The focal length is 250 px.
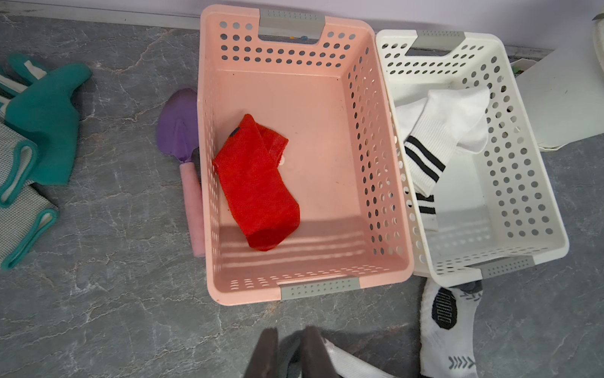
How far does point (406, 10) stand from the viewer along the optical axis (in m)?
0.44

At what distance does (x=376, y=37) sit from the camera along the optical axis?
0.33 meters

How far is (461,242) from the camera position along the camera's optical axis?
0.40 meters

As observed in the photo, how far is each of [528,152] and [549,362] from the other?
29.1 centimetres

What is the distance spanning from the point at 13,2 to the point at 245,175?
36.9 cm

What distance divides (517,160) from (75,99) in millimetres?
590

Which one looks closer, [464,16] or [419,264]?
[419,264]

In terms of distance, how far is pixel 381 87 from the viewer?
0.32 meters

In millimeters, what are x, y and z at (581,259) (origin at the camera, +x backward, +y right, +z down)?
(-454, 464, 111)

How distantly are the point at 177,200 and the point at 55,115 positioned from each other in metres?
0.15

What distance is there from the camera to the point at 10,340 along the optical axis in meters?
0.23

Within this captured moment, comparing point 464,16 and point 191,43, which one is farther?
point 464,16

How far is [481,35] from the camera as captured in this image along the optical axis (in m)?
0.39

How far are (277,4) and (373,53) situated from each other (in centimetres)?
17.5

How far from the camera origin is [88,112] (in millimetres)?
298

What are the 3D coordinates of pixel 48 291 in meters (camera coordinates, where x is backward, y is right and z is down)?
(-0.248, -0.270, 0.102)

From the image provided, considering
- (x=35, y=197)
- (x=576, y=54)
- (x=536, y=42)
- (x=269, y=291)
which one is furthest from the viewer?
(x=536, y=42)

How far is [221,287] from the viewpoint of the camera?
229 millimetres

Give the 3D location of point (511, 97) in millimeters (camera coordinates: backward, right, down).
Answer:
(-383, 292, -119)

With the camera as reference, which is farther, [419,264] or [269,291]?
[419,264]

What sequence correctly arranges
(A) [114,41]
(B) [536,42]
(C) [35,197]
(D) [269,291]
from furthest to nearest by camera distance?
(B) [536,42] > (A) [114,41] > (C) [35,197] > (D) [269,291]

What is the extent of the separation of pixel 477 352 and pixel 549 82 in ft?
1.27

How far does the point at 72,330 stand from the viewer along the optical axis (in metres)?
0.25
